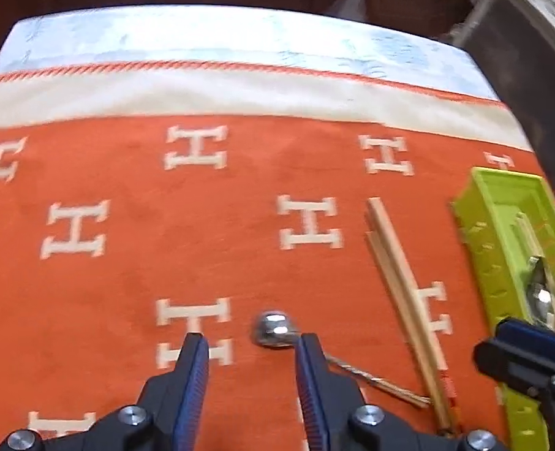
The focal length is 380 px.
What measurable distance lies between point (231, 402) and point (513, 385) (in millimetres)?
162

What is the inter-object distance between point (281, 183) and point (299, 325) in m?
0.114

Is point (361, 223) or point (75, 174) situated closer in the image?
point (75, 174)

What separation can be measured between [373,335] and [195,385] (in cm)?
19.0

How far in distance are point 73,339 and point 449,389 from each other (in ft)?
0.887

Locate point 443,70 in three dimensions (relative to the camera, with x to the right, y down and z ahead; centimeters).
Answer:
(23.9, -22.1, 47.0)

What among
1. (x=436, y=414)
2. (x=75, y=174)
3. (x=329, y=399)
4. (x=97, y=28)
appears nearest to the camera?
(x=329, y=399)

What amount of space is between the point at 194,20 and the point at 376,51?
9.13 inches

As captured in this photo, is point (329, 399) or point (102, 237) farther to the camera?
point (102, 237)

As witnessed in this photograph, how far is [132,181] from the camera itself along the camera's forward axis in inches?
10.64

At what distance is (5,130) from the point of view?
26.4 cm

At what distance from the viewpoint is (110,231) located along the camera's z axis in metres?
0.247

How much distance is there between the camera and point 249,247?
0.267m

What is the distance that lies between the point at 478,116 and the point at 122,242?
17.35 inches

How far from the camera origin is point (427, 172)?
348 millimetres

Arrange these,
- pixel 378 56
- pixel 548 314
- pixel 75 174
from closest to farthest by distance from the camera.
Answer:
1. pixel 75 174
2. pixel 548 314
3. pixel 378 56

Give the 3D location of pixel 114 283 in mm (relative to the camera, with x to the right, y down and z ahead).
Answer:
(-108, 38, 231)

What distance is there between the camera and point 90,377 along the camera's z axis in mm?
199

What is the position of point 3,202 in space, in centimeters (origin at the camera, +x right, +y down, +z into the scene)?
(-20.9, -2.0, 23.5)

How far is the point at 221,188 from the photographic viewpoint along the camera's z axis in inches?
11.21

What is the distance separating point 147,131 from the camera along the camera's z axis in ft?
0.967

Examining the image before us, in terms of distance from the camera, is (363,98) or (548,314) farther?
(363,98)

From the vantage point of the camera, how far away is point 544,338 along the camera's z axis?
0.480 feet
